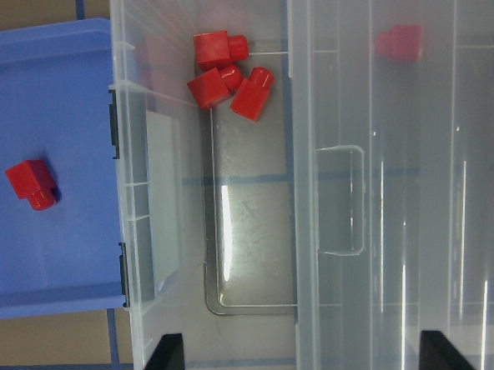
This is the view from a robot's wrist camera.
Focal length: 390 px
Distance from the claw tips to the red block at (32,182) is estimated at 41.2 cm.
